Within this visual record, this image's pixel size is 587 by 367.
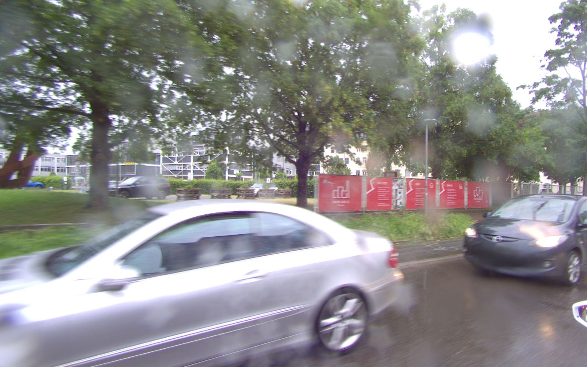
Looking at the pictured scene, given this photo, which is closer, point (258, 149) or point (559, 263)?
point (559, 263)

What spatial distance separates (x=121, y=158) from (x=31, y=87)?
6.84 meters

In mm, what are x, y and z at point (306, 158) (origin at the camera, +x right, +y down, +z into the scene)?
(557, -1291, 15143)

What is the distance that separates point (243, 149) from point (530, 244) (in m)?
16.3

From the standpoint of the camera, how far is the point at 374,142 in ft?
37.3

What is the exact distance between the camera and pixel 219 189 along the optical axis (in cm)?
2132

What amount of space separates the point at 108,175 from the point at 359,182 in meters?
9.86

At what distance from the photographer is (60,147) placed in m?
15.1

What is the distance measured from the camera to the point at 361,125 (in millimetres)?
11571

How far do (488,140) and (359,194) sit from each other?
876 cm

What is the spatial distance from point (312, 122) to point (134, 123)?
7.96m

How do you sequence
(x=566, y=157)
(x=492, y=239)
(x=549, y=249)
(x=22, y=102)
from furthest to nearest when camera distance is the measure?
(x=566, y=157) → (x=22, y=102) → (x=492, y=239) → (x=549, y=249)

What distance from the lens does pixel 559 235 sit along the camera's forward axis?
494 centimetres

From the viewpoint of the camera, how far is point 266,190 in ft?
85.8

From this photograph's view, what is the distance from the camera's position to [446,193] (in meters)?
16.3

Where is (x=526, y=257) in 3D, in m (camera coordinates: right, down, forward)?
(3.80, 1.13, 4.96)

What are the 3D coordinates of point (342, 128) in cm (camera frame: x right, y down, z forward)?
(145, -171, 936)

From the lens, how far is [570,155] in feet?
93.7

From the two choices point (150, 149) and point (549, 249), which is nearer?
point (549, 249)

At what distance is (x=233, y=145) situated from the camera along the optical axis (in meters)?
18.1

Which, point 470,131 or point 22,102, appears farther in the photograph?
point 470,131

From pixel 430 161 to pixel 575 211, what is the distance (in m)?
12.0

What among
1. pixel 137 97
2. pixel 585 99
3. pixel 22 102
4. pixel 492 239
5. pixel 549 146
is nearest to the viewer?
pixel 492 239
